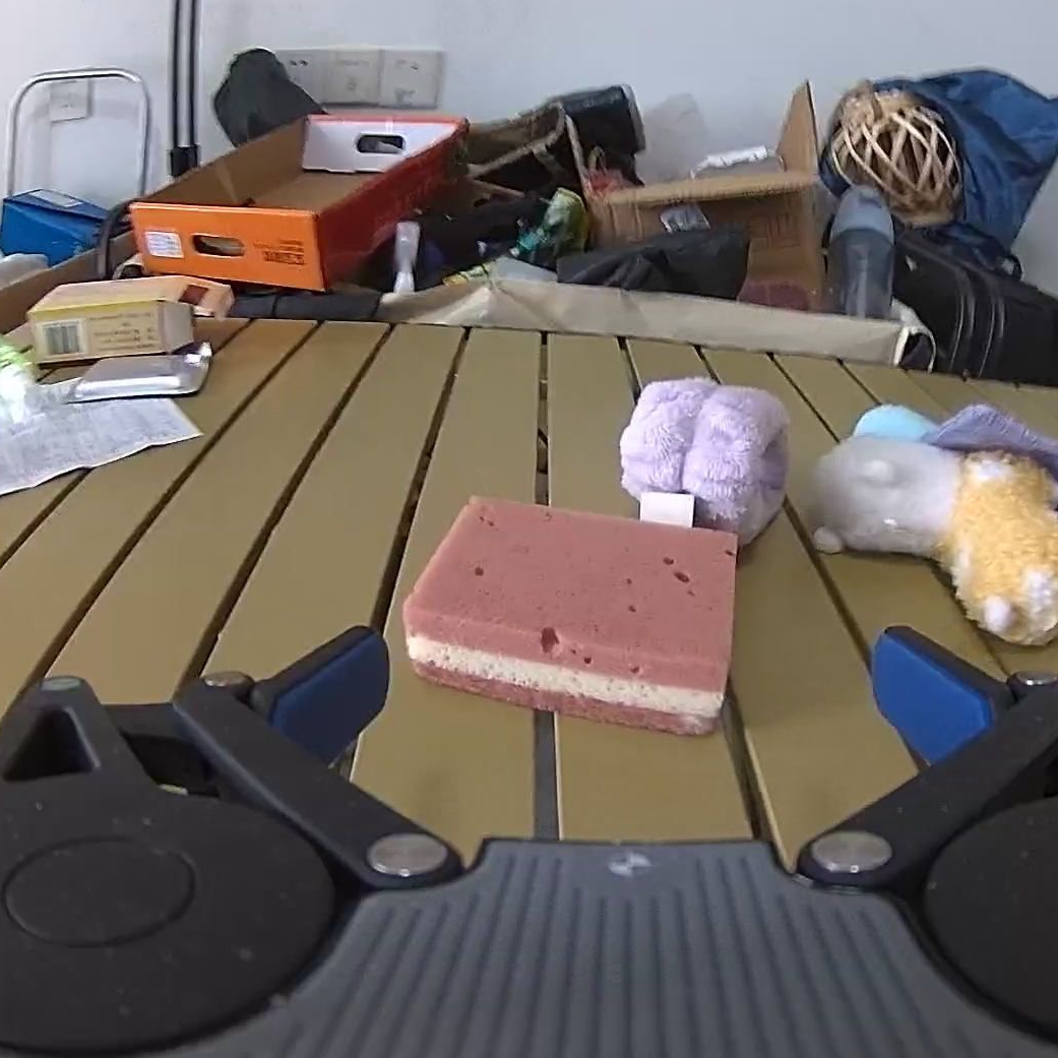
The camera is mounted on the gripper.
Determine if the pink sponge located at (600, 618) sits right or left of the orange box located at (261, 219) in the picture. right
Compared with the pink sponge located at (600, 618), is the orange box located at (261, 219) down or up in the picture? up
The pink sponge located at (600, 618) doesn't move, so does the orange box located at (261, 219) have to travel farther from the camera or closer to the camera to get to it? closer
